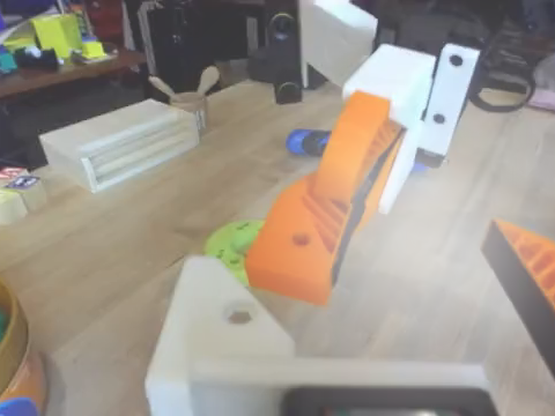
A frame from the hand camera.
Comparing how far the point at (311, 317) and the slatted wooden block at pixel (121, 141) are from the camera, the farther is the slatted wooden block at pixel (121, 141).
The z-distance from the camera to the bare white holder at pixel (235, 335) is 11 cm.
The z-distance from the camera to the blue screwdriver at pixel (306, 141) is 61 cm.
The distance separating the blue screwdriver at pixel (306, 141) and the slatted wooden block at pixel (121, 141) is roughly 26 cm.
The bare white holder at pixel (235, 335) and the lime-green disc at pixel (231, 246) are 33 cm apart.
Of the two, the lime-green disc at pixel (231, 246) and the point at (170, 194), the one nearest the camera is the lime-green disc at pixel (231, 246).
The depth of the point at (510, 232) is 16 cm.
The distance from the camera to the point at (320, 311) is 38 cm.
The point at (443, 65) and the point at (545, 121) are 60 cm apart.
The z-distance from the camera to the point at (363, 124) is 19 cm.
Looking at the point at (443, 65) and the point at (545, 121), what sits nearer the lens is the point at (443, 65).
